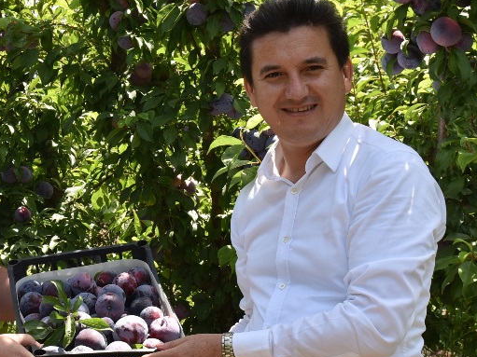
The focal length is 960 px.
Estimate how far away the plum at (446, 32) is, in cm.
193.0
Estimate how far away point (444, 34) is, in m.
1.899
